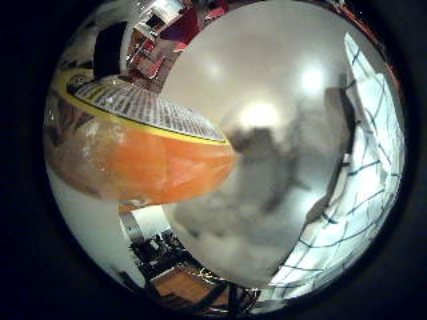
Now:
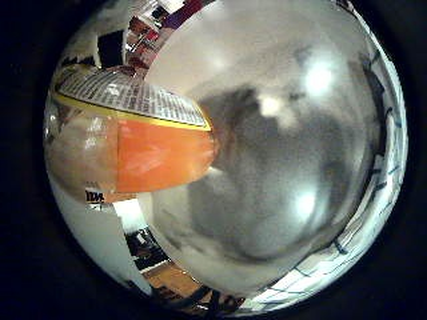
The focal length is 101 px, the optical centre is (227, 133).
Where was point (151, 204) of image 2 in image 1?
[180, 205]
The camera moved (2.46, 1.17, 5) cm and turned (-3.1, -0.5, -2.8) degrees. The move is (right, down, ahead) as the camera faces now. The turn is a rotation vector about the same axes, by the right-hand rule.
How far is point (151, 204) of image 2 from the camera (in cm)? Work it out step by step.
Match in image 1: (180, 205)
Lens distortion: too large to triangulate
Depth ≈ 10.9 cm
